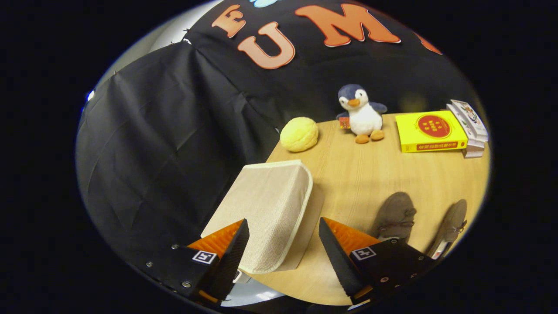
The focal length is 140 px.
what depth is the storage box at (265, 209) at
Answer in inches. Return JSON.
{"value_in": 9.8}
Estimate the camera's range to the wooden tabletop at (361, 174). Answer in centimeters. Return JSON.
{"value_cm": 37.6}
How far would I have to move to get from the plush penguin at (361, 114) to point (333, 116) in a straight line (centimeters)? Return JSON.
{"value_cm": 37.5}
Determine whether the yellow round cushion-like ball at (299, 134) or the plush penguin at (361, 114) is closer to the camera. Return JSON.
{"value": "plush penguin"}
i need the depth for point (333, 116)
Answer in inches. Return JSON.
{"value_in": 30.1}
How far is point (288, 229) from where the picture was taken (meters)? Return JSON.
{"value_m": 0.220}
